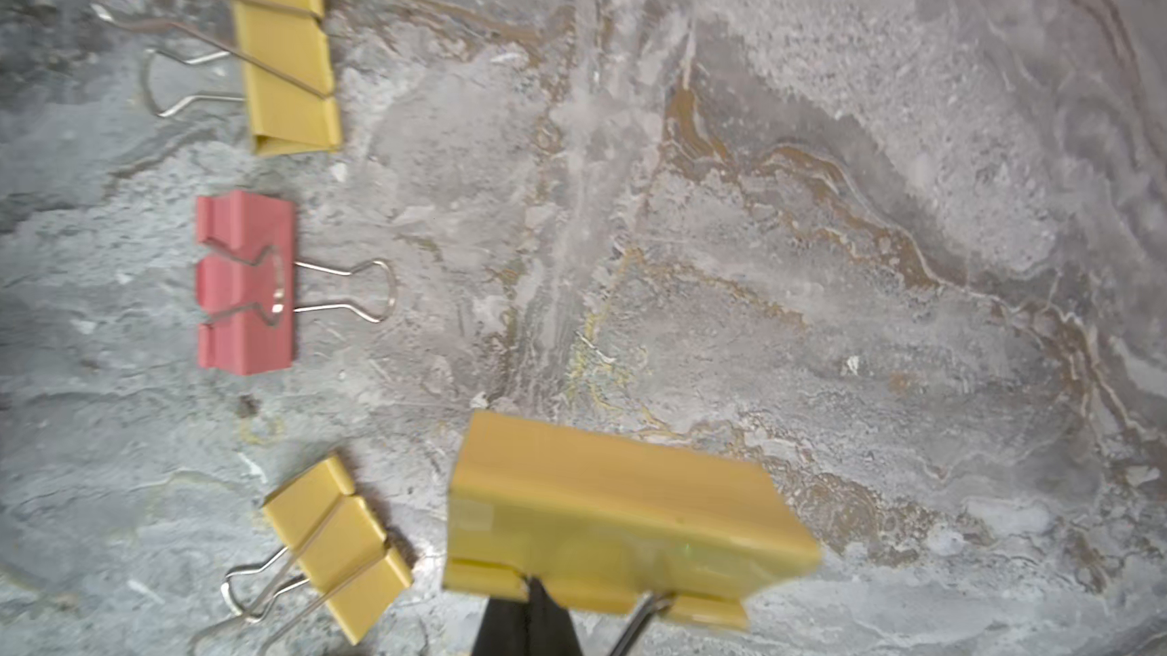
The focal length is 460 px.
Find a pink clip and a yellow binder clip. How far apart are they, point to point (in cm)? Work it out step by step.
Pink clip: pixel (241, 222), depth ≈ 13.3 cm
Yellow binder clip: pixel (322, 519), depth ≈ 14.8 cm
Offset across the image ≈ 8.8 cm
Depth offset = 14.8 - 13.3 = 1.5 cm
Total distance = sqrt(offset across the image^2 + depth offset^2) = sqrt(8.8^2 + 1.5^2) = 8.9 cm
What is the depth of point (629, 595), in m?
0.077
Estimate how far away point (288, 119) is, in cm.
13.6
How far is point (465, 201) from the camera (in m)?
0.158
